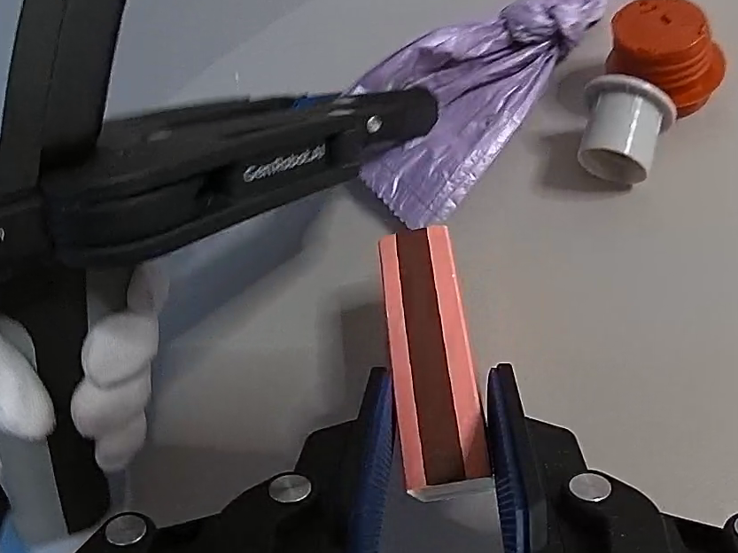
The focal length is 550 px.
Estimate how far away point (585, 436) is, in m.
0.140
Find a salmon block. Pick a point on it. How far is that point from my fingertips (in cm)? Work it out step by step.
Where the fingertips would meet: at (447, 401), depth ~ 12.9 cm
Salmon block: at (431, 362), depth ~ 11.9 cm
Ahead = object depth - fingertip depth = 11.9 - 12.9 = -1.0 cm
Right of the fingertips ~ -0.4 cm
Down from the fingertips ~ -1.2 cm
Distance = sqrt(ahead**2 + right**2 + down**2) = sqrt((-1.0)**2 + (-0.4)**2 + (-1.2)**2) = 1.6 cm
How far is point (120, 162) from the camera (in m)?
0.104
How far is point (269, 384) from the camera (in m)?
0.191
